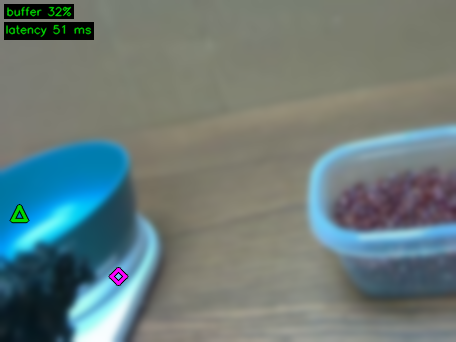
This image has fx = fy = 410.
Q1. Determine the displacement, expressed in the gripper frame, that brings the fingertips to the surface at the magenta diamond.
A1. To land the fingertips on the surface at the magenta diamond, translate the gripper 126 mm to the left, 175 mm down and 166 mm forward.

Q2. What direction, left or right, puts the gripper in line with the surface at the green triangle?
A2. Measured against the claw, the surface at the green triangle lies left.

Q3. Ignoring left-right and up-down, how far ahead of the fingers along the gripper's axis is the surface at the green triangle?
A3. The forward offset of the surface at the green triangle from the gripper's fingertips along the gripper's pointing direction is 236 mm.

